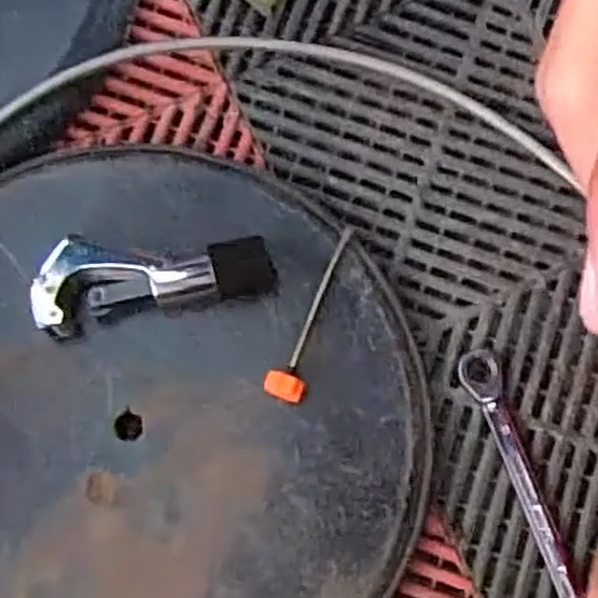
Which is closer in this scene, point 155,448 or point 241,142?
point 155,448

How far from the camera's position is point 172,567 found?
1.353ft

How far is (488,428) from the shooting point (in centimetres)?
45.5

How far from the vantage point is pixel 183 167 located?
1.524 ft

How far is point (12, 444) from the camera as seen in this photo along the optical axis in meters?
0.427

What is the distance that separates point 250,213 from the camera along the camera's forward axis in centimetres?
45.7

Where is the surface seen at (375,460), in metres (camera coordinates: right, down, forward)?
(0.042, 0.089, 0.429)

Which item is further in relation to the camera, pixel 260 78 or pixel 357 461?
pixel 260 78

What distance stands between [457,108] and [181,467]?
0.925 ft

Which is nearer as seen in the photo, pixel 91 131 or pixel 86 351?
pixel 86 351

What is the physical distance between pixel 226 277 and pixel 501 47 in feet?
0.792

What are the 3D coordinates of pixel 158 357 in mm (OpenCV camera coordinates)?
(-78, 33, 439)

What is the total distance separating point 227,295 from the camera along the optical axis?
0.446m

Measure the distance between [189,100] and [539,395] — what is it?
0.934 feet

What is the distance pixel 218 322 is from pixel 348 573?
0.509 feet

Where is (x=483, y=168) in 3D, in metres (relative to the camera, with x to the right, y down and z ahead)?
(0.116, -0.082, 0.497)

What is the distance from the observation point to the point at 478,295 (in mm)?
480

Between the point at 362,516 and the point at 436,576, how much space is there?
0.204 feet

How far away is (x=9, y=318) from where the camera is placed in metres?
0.442

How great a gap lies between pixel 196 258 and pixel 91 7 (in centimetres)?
18.0

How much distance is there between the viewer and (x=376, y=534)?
1.372 ft
